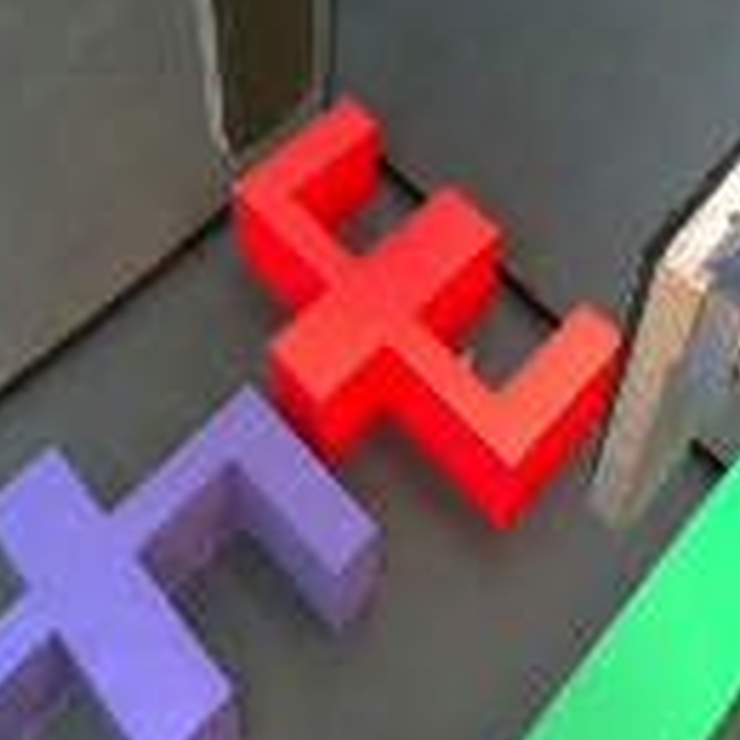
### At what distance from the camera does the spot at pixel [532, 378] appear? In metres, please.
~0.331 m

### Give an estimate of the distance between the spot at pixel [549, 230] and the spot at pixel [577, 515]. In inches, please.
~3.7 in

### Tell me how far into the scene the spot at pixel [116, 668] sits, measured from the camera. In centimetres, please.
~27.1 cm

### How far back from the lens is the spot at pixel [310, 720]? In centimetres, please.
~29.5 cm

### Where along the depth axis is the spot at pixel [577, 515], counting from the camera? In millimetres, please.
~337 mm

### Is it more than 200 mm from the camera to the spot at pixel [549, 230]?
yes

